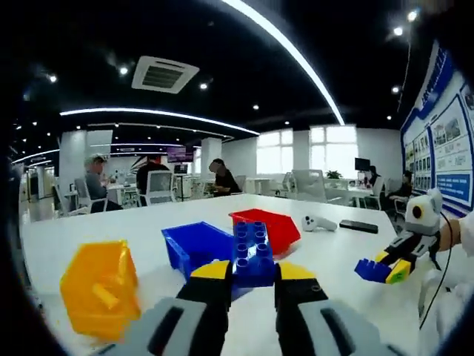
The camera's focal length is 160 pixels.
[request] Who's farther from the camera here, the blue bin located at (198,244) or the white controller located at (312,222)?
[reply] Measured from the camera, the farther of the blue bin located at (198,244) and the white controller located at (312,222) is the white controller.
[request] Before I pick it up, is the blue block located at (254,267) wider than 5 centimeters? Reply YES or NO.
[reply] NO.
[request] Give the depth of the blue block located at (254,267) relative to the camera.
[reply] The scene depth at the blue block located at (254,267) is 10.4 centimeters.
